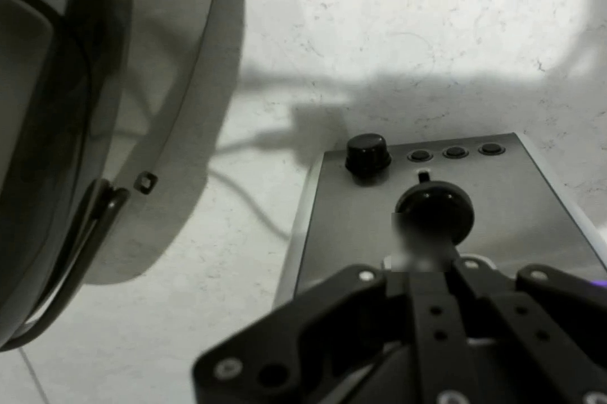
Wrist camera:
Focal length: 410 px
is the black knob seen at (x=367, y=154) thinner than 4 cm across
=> yep
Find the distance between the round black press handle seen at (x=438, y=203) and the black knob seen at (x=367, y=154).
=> About 9.2 cm apart.
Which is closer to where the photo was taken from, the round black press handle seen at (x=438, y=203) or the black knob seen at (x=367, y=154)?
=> The round black press handle is closer.
